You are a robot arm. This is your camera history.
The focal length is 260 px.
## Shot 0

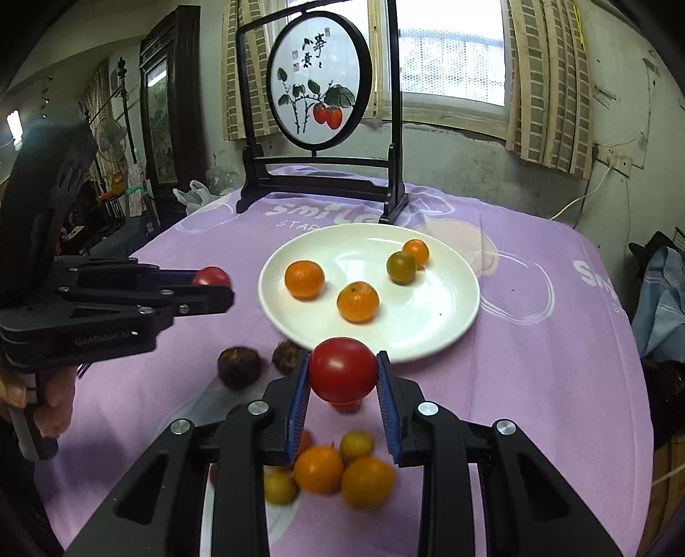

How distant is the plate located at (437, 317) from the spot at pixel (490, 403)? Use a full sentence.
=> The actual distance between the spot at pixel (490, 403) and the plate located at (437, 317) is close to 4.5 inches.
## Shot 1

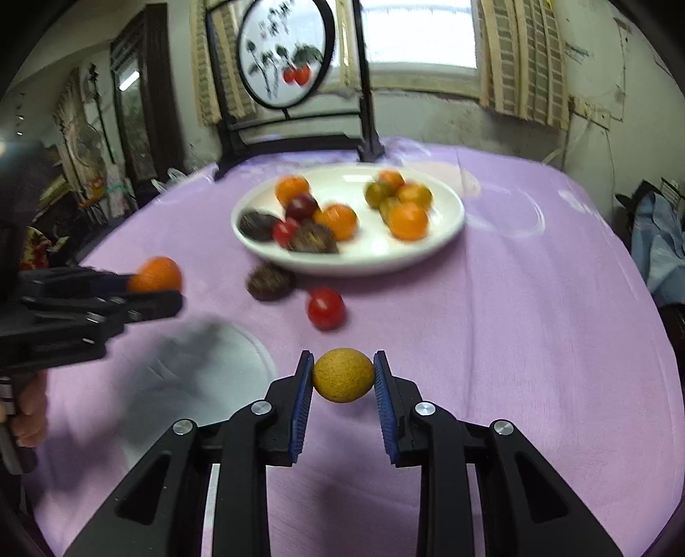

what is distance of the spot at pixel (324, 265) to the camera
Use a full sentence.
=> In camera coordinates, the spot at pixel (324, 265) has a depth of 7.5 inches.
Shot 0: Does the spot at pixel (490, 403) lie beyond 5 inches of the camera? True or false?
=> true
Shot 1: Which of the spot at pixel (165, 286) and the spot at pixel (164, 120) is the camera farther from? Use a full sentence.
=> Between the spot at pixel (165, 286) and the spot at pixel (164, 120), the one lying at greater depth is the spot at pixel (164, 120).
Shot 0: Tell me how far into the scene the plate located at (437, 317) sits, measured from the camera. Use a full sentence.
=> Along the camera's viewing axis, the plate located at (437, 317) is 11.0 inches out.
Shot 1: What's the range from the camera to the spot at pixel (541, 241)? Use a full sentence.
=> The distance from the camera to the spot at pixel (541, 241) is 9.3 inches.
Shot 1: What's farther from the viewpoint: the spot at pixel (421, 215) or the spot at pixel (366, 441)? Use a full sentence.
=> As for the spot at pixel (421, 215) and the spot at pixel (366, 441), the farther away is the spot at pixel (421, 215).
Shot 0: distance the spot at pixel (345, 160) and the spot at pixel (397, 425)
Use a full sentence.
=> The real-world distance between the spot at pixel (345, 160) and the spot at pixel (397, 425) is approximately 19.1 inches.
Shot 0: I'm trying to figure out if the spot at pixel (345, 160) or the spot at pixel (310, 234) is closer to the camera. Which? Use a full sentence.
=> Between the spot at pixel (345, 160) and the spot at pixel (310, 234), the one closer to the camera is the spot at pixel (310, 234).
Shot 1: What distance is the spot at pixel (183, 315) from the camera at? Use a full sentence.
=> The distance between the lens and the spot at pixel (183, 315) is 8.7 inches.
